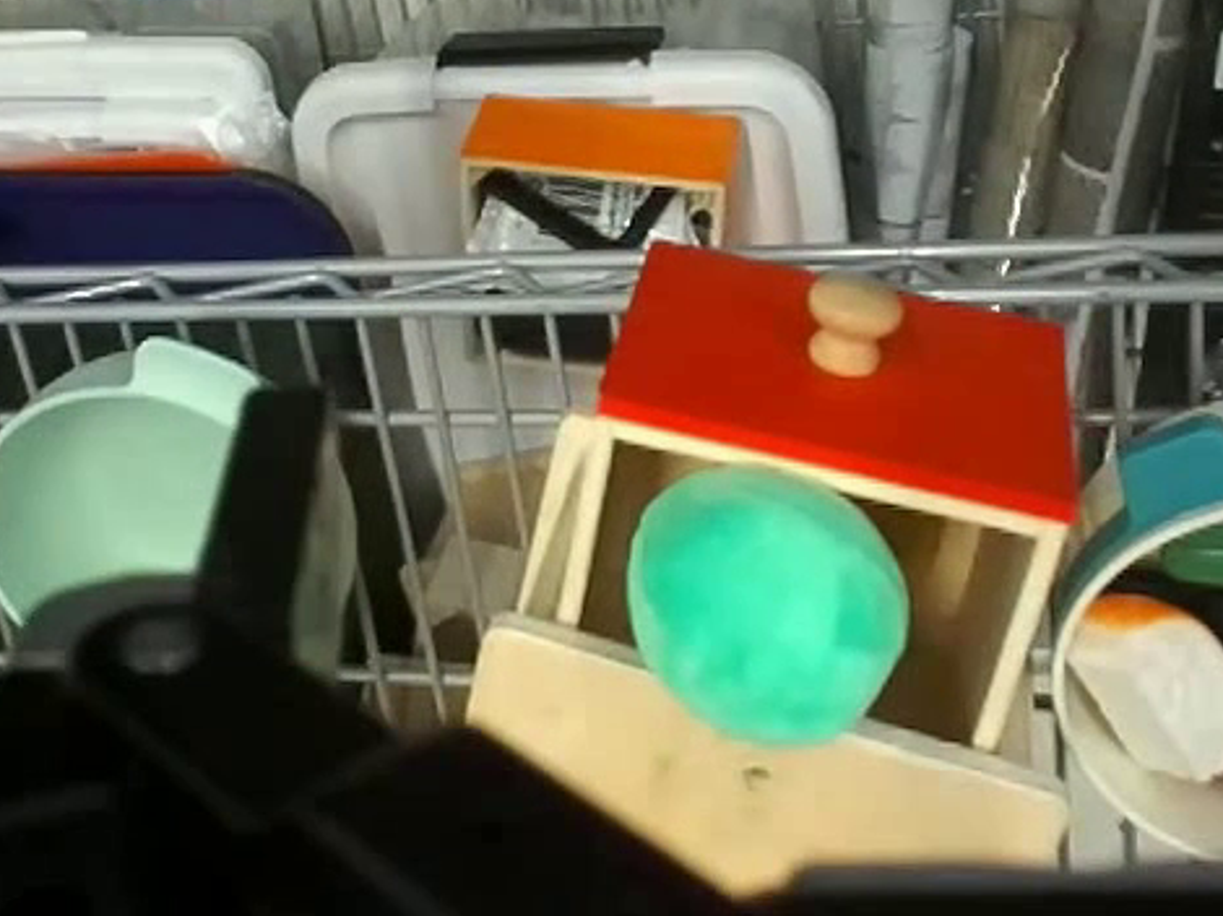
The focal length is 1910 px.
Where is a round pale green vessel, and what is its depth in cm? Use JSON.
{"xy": [761, 558], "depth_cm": 43.0}
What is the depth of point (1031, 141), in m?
1.081
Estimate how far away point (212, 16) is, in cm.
122.9
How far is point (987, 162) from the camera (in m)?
1.098
